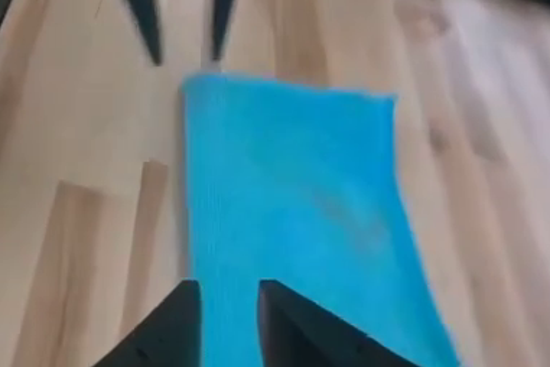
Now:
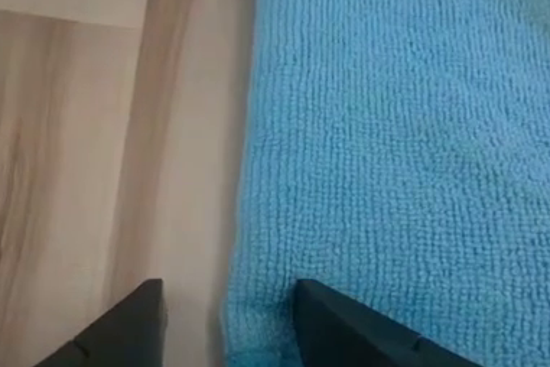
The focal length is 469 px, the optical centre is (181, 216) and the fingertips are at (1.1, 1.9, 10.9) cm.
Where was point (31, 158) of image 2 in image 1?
[79, 269]
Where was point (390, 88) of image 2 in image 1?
[257, 245]
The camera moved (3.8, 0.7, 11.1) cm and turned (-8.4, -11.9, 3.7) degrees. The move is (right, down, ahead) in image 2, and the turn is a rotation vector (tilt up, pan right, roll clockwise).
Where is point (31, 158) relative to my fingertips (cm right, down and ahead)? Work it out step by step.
Match in image 1: (79, 269)
Lens distortion: small
Without the rotation = (79, 269) rotated by (8.4, 11.9, -3.7) degrees = (180, 203)
Shift in x = 180 − 31 = 149 px
Pixels from centre = 180 − 181 = -1 px
Depth = (focal length × move right − pixels from centre × move ahead) / shift = (469 × 3.8 − (-1) × 11.1) / 149 = (1782.2 − (-11.1)) / 149 = 1793.3 / 149 = 12.0 cm
Right of the camera = (x − centre x) × depth / focal length = (31 − 181) × 12.0 / 469 = -3.8 cm
Down from the camera = (y − centre y) × depth / focal length = (158 − 216) × 12.0 / 469 = -1.5 cm
From the fingertips = (right, down, depth) − fingertips = (-3.8, -1.5, 12.0) − (1.1, 1.9, 10.9) = (-4.9, -3.4, 1.1) cm
Between the fingers? no
